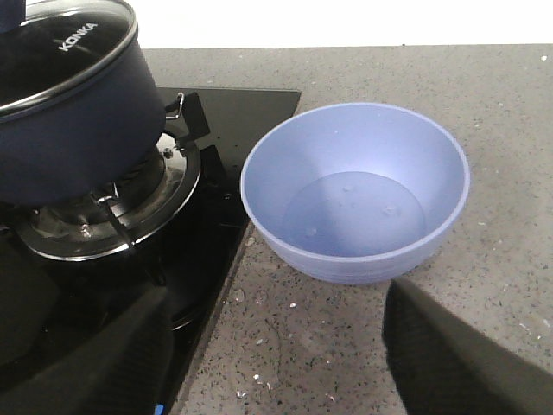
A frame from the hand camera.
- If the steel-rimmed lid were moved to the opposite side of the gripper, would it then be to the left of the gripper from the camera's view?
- No.
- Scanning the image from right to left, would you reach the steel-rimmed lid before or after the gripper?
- After.
